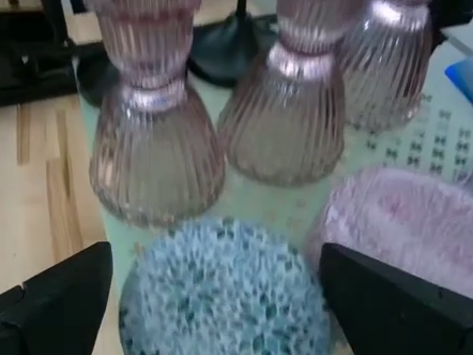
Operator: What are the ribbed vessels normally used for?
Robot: Holding drinks
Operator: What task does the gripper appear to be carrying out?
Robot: Reaching for the blue speckled object
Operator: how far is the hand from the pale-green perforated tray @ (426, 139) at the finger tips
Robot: 15.7 centimeters
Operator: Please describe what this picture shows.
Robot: The picture shows a black gripper open around a blue and white speckled object, with a pinkish object and several ribbed, pink-tinted glass vessels nearby on a pale-green perforated surface.
